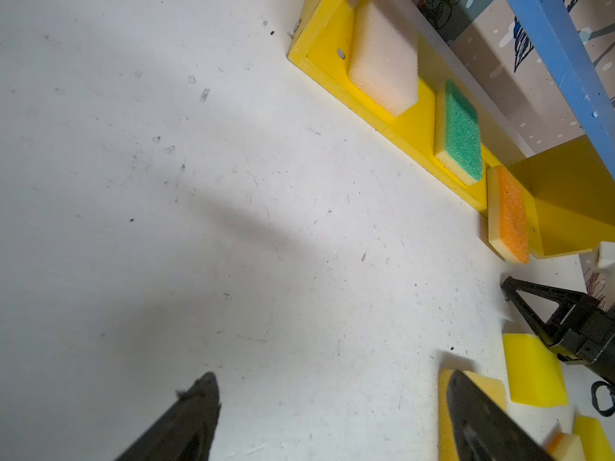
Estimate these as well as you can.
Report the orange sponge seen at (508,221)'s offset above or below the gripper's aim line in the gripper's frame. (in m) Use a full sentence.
For the arm to point straight at the orange sponge seen at (508,221), its up/down shift in the gripper's frame is 0.061 m down.
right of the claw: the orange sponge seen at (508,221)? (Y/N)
Y
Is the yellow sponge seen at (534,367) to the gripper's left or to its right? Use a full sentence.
Horizontally, the yellow sponge seen at (534,367) is offset from the gripper to the right.
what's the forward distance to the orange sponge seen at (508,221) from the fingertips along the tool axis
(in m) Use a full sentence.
For the fingertips to be even with the orange sponge seen at (508,221), the arm must advance 0.260 m.
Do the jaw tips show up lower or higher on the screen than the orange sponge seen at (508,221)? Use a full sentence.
In the picture, the jaw tips appear lower than the orange sponge seen at (508,221).
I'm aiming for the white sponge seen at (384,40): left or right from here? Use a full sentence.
For alignment with the white sponge seen at (384,40), the direction of travel is right.
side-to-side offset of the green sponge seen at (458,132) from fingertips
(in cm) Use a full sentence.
The lateral move that lines the hand up with the green sponge seen at (458,132) is 15.7 cm right.
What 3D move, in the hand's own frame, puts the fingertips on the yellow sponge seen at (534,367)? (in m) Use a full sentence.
The fingertips will meet the yellow sponge seen at (534,367) after a gripper-frame move of 0.228 m right, 0.171 m down and 0.136 m forward.
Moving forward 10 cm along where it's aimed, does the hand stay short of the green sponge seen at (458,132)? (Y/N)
Y
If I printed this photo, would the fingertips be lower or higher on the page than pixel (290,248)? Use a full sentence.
In the photo, the fingertips appear lower than pixel (290,248).
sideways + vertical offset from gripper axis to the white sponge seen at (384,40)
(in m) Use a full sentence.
To center the white sponge seen at (384,40) on the tool axis, the gripper moves 0.054 m right and 0.126 m up.
